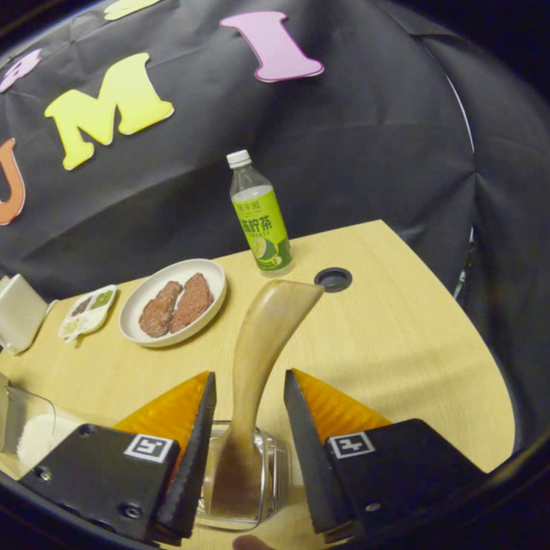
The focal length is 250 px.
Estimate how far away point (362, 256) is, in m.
0.351
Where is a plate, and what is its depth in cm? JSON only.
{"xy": [176, 273], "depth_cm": 46.6}
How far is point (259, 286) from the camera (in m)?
0.380
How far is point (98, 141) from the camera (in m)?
0.461
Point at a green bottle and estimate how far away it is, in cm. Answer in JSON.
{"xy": [252, 190], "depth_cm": 30.8}
